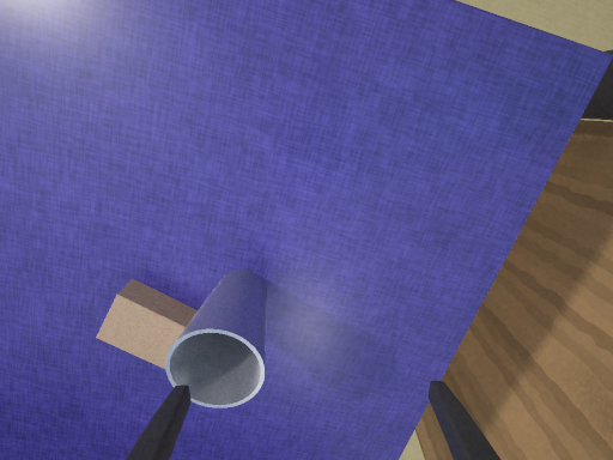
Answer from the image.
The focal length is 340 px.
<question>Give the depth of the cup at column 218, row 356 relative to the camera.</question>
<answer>That's 29.3 cm.</answer>
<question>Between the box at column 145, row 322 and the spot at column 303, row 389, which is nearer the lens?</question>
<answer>Closer: the box at column 145, row 322</answer>
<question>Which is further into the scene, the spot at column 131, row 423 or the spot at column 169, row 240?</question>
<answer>Probably the spot at column 131, row 423.</answer>
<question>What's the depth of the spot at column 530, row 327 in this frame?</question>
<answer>Approximately 62.4 cm.</answer>
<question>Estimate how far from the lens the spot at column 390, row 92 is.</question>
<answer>About 28.1 cm from the camera.</answer>
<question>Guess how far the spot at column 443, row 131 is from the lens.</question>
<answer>Its depth is about 29.1 cm.</answer>
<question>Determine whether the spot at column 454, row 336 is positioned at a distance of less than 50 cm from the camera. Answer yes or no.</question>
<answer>Yes</answer>
